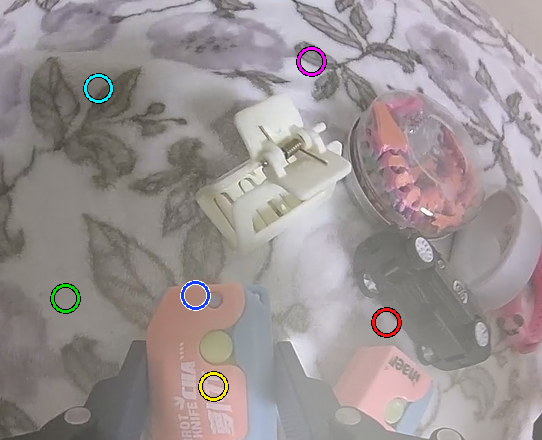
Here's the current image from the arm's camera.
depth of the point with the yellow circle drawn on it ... 92 millimeters
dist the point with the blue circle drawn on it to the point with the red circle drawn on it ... 86 millimeters
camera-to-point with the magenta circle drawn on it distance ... 182 millimeters
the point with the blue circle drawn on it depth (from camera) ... 103 millimeters
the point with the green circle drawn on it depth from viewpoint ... 113 millimeters
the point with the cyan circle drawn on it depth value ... 143 millimeters
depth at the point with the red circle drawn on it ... 142 millimeters
